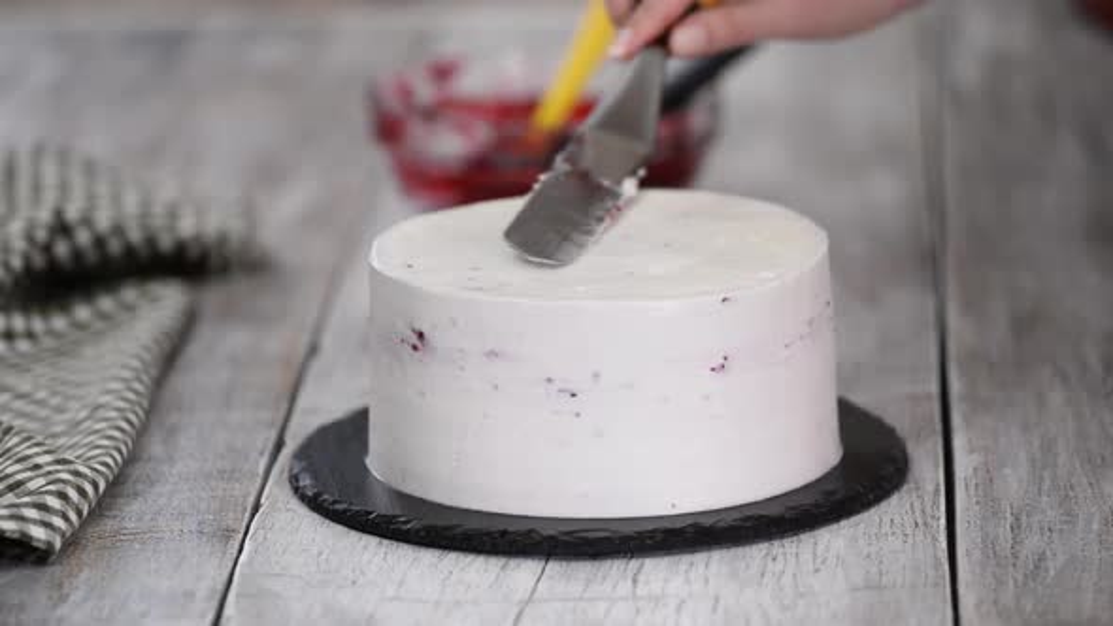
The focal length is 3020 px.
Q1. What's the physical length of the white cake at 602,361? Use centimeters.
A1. I'd put the white cake at 602,361 at 17.5 centimetres.

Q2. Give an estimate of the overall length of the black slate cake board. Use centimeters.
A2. Approximately 22.9 centimetres.

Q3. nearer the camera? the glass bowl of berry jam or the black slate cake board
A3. The black slate cake board is closest.

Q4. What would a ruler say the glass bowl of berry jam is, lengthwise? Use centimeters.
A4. close to 17.6 centimetres

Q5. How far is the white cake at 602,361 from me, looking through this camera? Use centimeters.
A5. It's 112.6 centimetres away.

